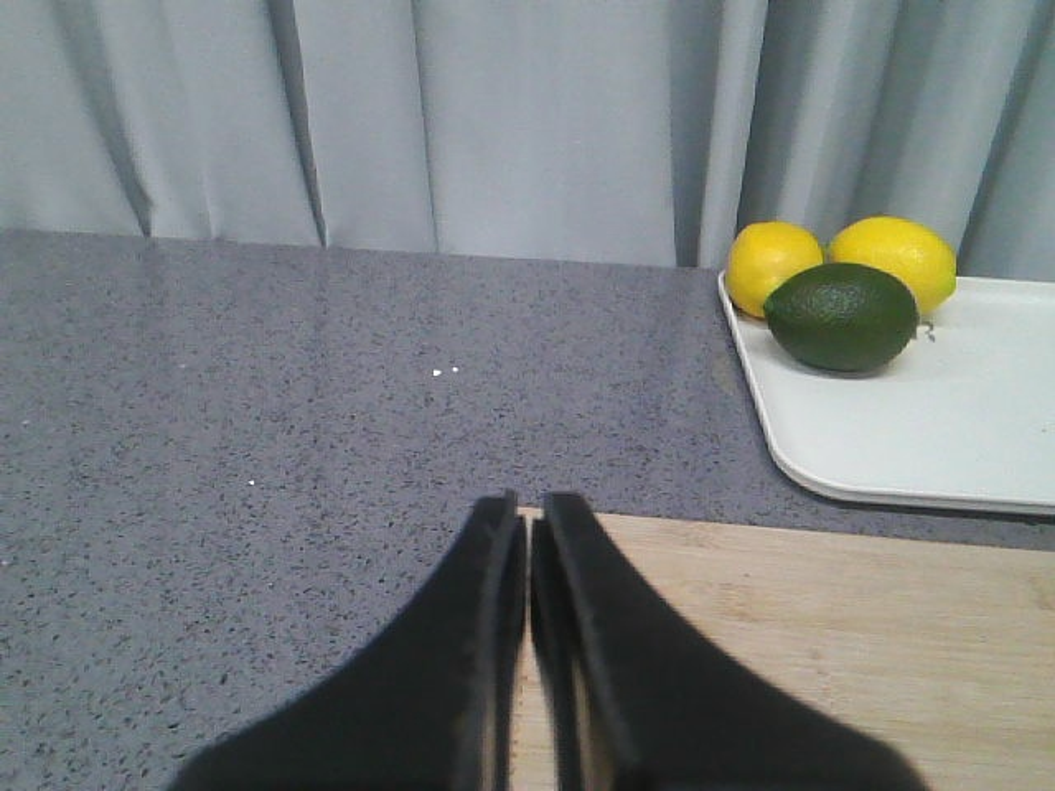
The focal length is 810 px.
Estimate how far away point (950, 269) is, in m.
0.534
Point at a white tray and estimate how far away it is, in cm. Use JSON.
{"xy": [947, 429], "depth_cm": 45.2}
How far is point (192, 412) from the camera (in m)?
0.446
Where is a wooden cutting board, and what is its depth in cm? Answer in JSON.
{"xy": [920, 641], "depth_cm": 30.6}
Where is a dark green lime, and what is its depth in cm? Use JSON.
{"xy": [841, 317], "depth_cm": 46.5}
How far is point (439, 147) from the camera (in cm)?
60.3
